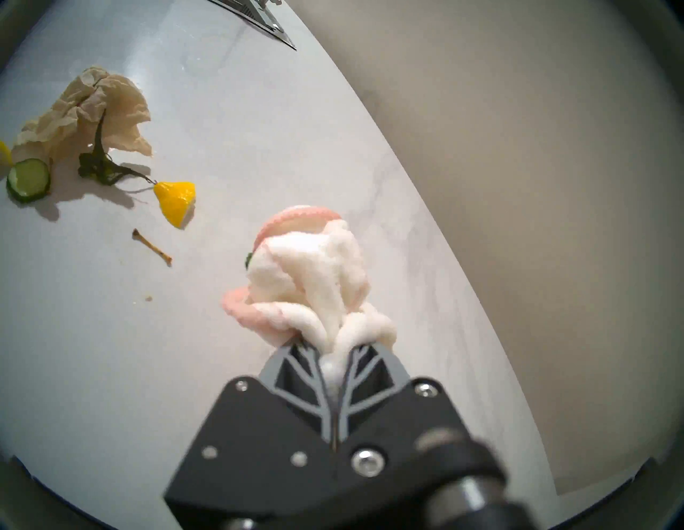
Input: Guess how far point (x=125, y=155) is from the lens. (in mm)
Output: approx. 152 millimetres
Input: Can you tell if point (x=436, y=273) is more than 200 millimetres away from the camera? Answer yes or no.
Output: yes
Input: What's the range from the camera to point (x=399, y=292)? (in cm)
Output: approx. 33.8 centimetres
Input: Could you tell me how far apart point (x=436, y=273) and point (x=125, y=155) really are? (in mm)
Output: approx. 472 millimetres
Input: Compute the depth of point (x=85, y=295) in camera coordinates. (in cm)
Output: approx. 10.6 centimetres
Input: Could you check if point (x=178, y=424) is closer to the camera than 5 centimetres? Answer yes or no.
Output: no
